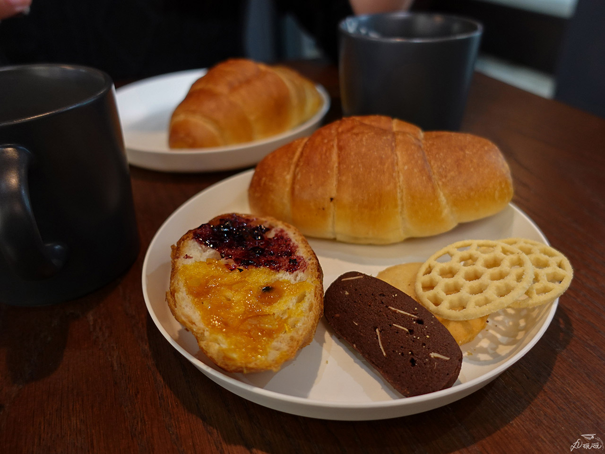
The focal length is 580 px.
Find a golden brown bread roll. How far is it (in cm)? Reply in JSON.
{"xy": [380, 181], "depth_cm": 32.9}
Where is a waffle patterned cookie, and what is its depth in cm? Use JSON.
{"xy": [473, 278], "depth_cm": 28.4}
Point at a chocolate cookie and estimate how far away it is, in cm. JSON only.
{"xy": [393, 334], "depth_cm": 25.3}
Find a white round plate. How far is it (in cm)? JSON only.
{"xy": [326, 354], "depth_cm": 26.2}
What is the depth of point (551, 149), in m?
0.445
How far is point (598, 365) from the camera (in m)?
0.260
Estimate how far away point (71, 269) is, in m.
0.290
